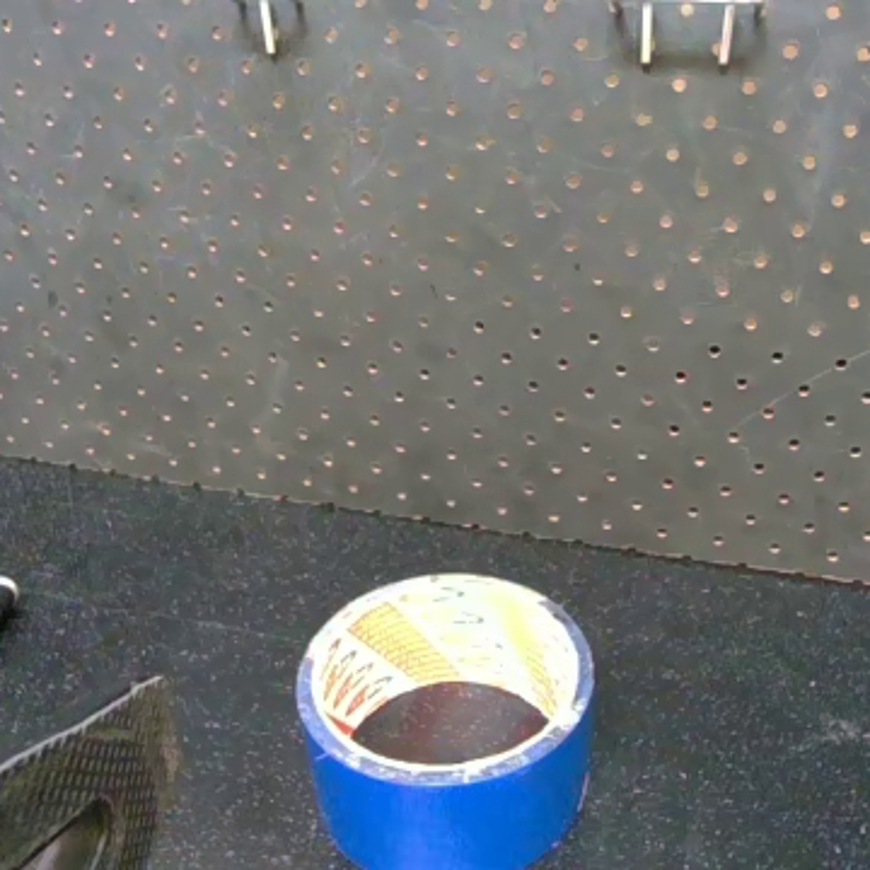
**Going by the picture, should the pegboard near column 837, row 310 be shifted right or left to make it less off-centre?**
Left

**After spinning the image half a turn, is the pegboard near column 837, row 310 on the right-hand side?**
No

